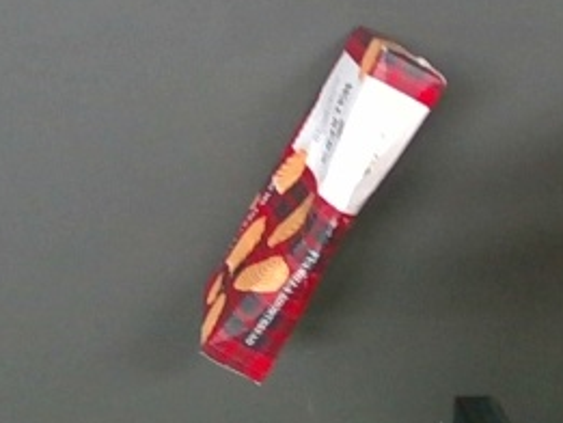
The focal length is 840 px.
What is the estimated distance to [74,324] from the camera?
0.61 meters

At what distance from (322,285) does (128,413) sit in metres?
0.17

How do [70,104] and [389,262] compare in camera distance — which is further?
[389,262]

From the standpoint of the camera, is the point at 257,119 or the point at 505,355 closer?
the point at 257,119

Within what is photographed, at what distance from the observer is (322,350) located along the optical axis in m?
0.62

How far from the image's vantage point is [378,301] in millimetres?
605

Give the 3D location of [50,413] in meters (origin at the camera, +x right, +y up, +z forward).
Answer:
(-0.170, -0.148, 0.627)

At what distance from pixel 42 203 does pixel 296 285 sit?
0.674 feet

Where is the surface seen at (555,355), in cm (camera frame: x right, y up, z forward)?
(19.8, -10.3, 62.0)

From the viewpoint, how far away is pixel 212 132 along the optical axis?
56.5 centimetres

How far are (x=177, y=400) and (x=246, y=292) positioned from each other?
0.549ft

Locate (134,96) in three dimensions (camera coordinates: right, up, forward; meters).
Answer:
(-0.099, 0.078, 0.557)

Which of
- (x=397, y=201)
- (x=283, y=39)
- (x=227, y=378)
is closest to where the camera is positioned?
(x=283, y=39)

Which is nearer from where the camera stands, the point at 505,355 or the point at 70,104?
the point at 70,104

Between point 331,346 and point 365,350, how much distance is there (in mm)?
25

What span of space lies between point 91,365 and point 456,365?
0.868ft

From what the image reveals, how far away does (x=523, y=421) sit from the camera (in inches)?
25.03

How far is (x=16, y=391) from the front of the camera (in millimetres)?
621

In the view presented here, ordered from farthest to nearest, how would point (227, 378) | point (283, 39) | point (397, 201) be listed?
point (227, 378), point (397, 201), point (283, 39)

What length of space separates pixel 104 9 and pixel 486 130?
0.27 meters

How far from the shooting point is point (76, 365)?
616 mm

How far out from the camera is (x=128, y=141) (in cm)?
56.6

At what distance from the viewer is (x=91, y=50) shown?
1.792 feet
